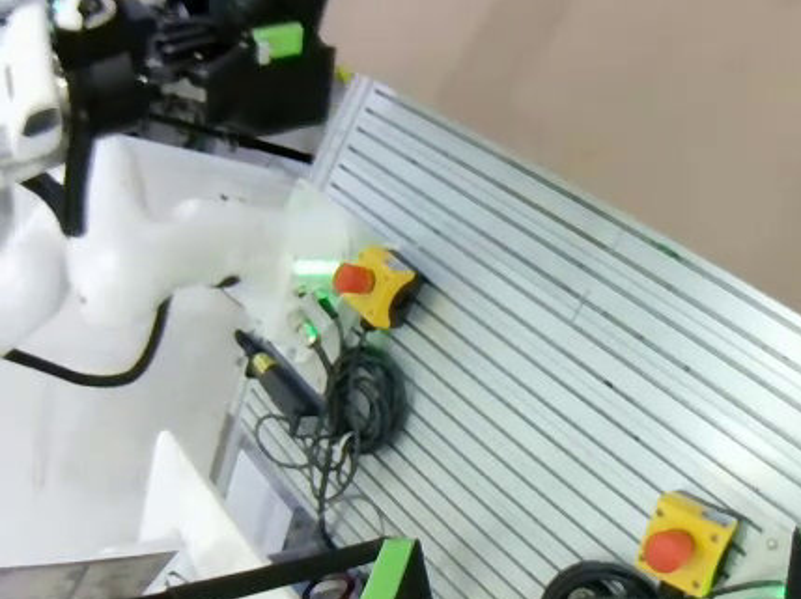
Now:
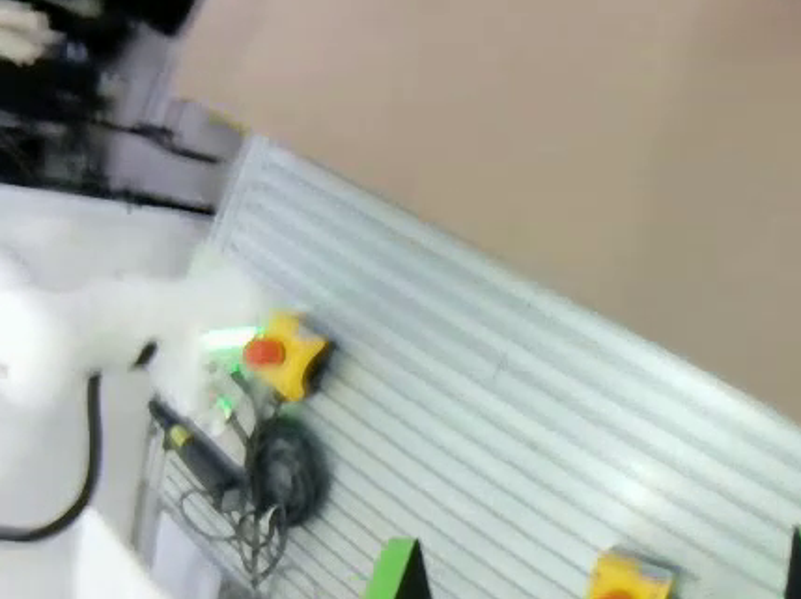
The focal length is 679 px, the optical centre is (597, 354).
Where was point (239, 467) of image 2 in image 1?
[319, 395]
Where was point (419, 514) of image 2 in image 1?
[489, 447]
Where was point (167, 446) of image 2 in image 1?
[249, 374]
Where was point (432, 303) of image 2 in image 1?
[521, 240]
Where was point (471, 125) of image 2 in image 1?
[568, 62]
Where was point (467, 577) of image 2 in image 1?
[530, 513]
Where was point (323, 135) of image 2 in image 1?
[426, 70]
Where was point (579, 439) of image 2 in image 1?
[655, 379]
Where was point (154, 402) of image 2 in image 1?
[240, 330]
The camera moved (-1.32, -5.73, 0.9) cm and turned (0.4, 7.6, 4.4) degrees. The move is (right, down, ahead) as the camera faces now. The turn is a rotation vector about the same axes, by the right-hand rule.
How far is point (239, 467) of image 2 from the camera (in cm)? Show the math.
Match in image 1: (319, 395)
Lens distortion: too large to triangulate
Estimated depth ≈ 84.3 cm
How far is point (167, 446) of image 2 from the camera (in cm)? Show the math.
Match in image 1: (249, 374)
Lens distortion: too large to triangulate
Estimated depth ≈ 90.1 cm
